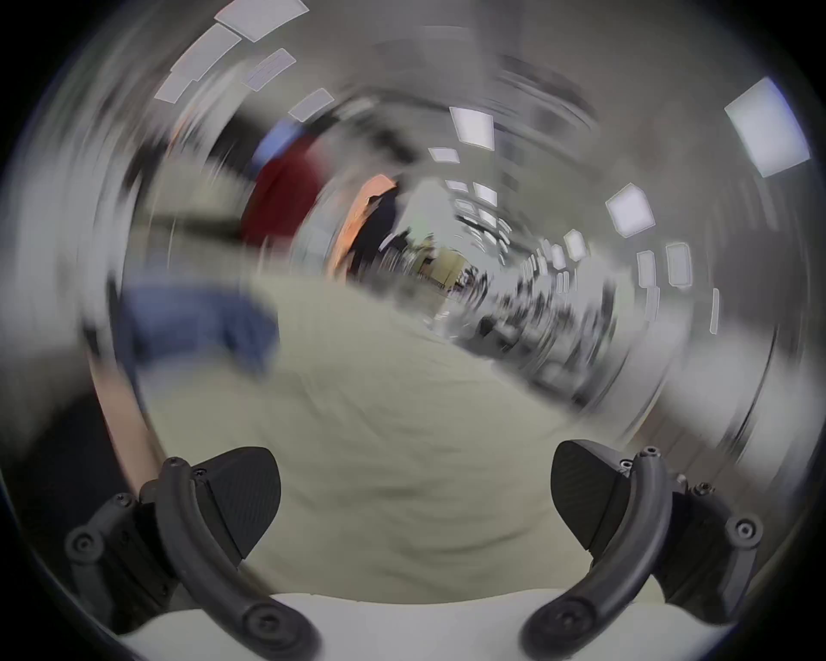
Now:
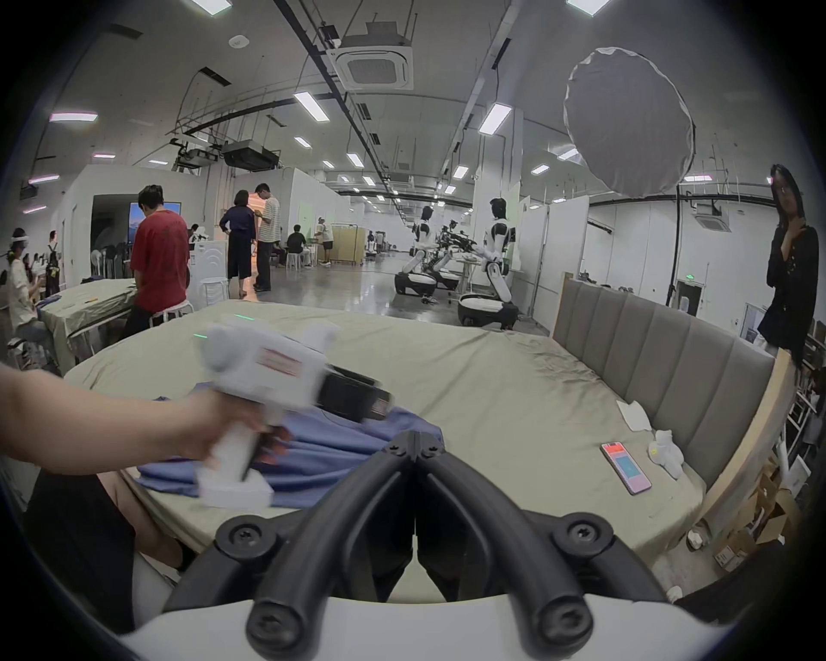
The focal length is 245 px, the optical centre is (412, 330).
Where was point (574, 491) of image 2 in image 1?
out of view
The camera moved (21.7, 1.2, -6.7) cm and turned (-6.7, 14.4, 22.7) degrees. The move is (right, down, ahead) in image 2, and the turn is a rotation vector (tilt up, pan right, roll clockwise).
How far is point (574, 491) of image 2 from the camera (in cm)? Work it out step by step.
Match in image 1: out of view, so can't triangulate
Estimated depth ≈ 33.3 cm
